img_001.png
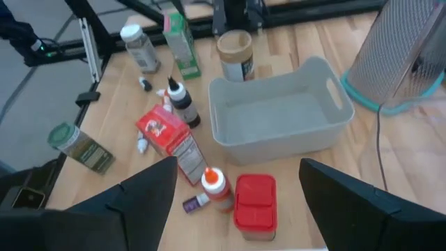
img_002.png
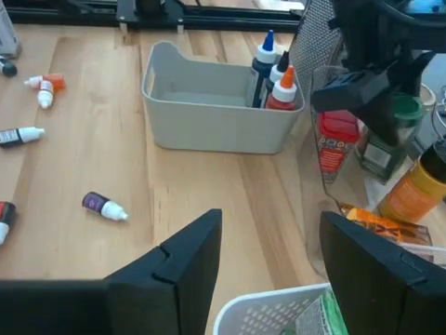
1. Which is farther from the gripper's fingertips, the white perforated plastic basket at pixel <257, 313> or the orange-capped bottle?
orange-capped bottle
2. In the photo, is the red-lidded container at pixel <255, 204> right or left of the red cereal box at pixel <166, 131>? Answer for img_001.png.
right
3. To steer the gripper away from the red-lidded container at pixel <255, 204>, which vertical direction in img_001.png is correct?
up
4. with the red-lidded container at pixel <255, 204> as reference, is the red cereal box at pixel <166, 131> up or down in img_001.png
up
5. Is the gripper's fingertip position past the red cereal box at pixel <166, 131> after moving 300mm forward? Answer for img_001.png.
yes
